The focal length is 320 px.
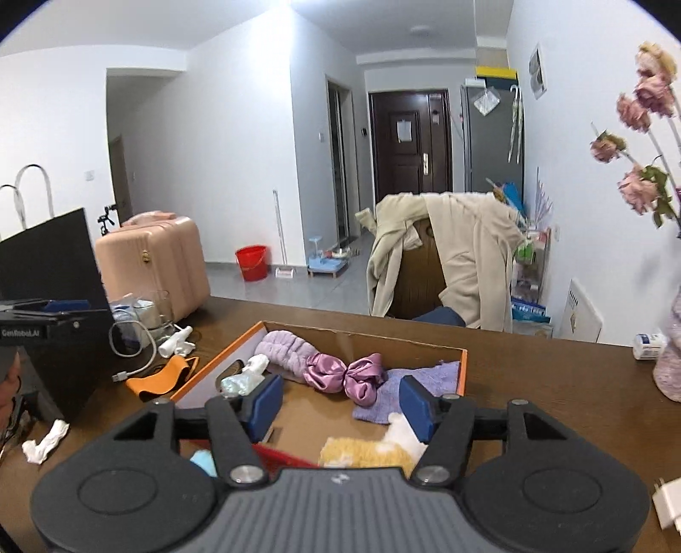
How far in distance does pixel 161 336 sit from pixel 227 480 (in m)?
0.66

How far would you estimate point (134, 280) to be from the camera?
24.15 inches

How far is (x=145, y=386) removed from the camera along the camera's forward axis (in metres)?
0.46

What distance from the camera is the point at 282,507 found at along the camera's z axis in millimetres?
46

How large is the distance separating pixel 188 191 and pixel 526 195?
344.9 cm

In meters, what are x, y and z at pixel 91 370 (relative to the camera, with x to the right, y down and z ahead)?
(-0.486, 0.123, 0.459)

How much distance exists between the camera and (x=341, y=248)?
3.74 m

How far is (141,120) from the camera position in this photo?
114.57 inches

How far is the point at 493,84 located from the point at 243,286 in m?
3.05

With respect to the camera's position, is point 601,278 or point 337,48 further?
point 337,48

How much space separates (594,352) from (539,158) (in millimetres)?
1904

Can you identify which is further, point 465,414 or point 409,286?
point 409,286

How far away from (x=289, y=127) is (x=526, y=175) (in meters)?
2.12

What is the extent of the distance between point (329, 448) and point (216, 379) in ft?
0.68

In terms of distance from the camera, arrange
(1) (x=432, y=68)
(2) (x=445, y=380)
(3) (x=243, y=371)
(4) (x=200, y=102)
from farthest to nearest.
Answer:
(1) (x=432, y=68) > (4) (x=200, y=102) > (3) (x=243, y=371) > (2) (x=445, y=380)

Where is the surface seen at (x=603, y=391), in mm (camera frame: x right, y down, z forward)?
(422, 136, 368)

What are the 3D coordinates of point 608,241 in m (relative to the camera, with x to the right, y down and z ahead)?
(0.916, -0.227, 0.786)

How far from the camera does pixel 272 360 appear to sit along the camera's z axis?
1.532ft

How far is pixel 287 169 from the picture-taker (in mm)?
2654

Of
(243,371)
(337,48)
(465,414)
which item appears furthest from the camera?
(337,48)

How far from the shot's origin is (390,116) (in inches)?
157.87

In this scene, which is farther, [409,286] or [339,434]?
[409,286]

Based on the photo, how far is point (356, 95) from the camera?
12.045 feet
